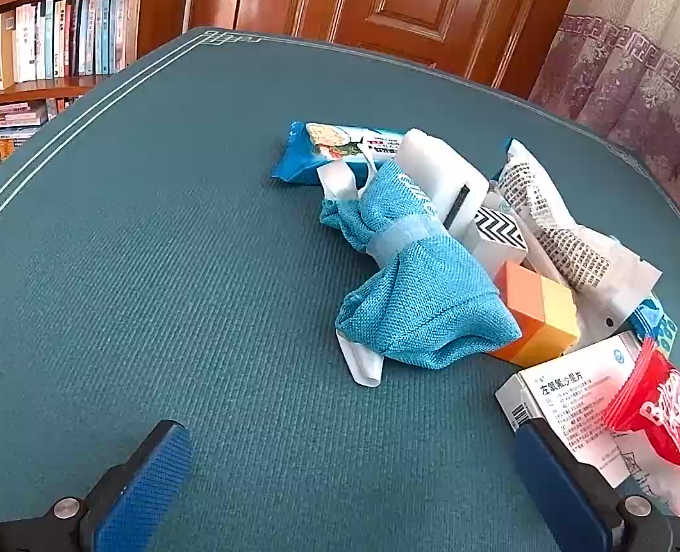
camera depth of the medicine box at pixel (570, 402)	13.4 centimeters
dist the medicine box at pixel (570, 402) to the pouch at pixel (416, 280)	8.2 centimeters
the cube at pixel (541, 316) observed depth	14.9 centimeters
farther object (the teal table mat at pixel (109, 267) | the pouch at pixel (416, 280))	the teal table mat
